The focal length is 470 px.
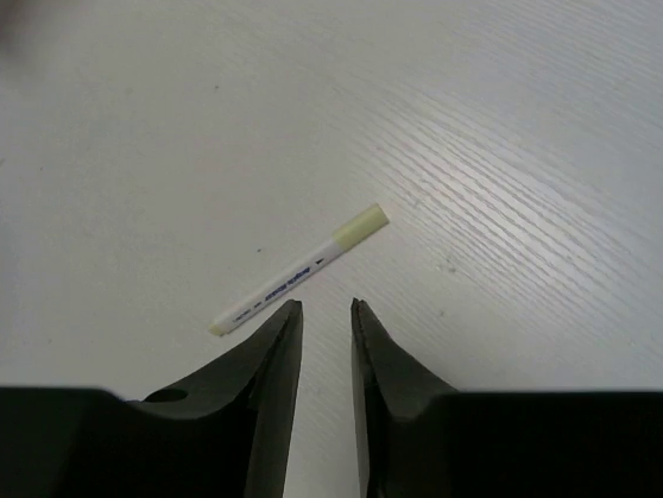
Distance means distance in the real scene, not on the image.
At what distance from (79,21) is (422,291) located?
320 mm

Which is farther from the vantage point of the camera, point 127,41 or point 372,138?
point 127,41

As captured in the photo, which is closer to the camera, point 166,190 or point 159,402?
point 159,402

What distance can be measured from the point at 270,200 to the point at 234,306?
0.07 metres

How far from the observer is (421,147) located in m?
0.25

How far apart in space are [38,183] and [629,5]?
38.8cm

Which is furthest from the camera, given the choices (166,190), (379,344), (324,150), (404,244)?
(166,190)

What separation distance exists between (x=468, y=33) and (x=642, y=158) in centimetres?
11.1

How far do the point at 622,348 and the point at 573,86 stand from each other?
132 mm

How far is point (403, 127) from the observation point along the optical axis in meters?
0.26

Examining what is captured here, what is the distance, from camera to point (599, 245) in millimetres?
220

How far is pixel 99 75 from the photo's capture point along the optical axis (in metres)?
0.34

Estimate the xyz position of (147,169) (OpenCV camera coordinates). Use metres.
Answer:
(-0.122, -0.053, 0.313)

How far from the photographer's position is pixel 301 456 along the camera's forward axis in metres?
0.26

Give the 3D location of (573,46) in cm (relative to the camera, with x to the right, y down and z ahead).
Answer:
(12.4, -10.3, 23.5)

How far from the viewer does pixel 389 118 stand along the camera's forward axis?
262 millimetres

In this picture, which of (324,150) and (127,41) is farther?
(127,41)

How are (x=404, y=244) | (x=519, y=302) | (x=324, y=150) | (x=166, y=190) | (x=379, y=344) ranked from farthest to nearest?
(x=166, y=190) → (x=324, y=150) → (x=404, y=244) → (x=519, y=302) → (x=379, y=344)

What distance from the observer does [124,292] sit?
12.12 inches

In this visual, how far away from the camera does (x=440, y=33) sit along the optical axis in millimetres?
259

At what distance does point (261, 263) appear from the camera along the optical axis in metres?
0.28

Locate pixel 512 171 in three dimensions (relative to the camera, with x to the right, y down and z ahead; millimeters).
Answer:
(93, -40, 237)

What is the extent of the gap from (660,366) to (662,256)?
2.01 inches
